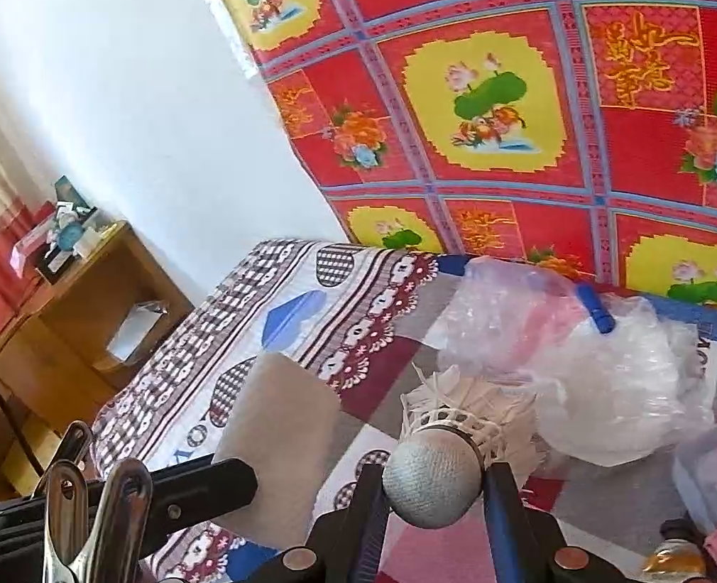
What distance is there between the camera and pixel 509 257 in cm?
37.0

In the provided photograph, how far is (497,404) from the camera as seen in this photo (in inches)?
5.12

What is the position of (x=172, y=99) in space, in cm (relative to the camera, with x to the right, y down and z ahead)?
(-26.8, -27.3, 53.4)

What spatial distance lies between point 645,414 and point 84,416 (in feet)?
7.37

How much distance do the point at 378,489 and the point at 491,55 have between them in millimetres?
257

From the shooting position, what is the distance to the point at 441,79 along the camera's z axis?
10.93 inches

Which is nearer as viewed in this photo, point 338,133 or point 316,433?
point 316,433

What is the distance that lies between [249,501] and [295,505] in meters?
0.02

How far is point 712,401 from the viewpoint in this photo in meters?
0.20

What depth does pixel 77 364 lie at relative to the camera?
5.000ft

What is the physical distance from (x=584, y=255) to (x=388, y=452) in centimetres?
21.2

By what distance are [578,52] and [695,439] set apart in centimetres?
22.7

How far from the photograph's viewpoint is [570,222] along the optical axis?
0.30 meters

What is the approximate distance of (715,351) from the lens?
0.22 metres

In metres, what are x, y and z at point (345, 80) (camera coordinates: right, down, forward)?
(-0.017, -0.173, 0.330)

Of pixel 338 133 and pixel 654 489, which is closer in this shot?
pixel 654 489

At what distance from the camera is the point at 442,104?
294 mm

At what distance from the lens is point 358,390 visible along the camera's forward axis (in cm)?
34.0

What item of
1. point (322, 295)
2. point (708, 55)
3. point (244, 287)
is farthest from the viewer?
point (244, 287)

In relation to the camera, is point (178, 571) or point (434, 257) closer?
point (178, 571)

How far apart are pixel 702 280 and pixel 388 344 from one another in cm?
25.5

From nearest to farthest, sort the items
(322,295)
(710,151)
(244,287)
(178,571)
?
(710,151)
(178,571)
(322,295)
(244,287)

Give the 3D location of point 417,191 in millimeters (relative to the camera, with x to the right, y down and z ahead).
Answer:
(50, -90, 383)
